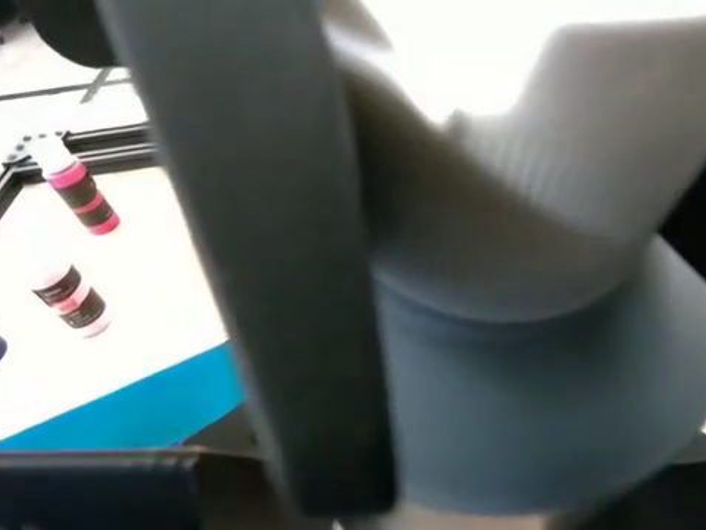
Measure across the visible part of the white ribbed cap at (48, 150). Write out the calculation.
True size ≈ 3.5 cm
Edge pixels: (39, 138), (62, 168)
Size in the image = √((62 - 39)² + (168 - 138)²) = 38 px
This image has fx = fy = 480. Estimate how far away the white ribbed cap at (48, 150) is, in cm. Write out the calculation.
Distance from the camera = focal length · true size / size in the image = 480 · 3.5 / 38 = 44.2 cm
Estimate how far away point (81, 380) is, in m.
0.370
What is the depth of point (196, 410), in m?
0.317
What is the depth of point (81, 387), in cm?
36.4
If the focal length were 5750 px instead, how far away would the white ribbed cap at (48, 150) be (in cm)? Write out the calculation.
Distance from the camera = focal length · true size / size in the image = 5750 · 3.5 / 38 = 529.6 cm
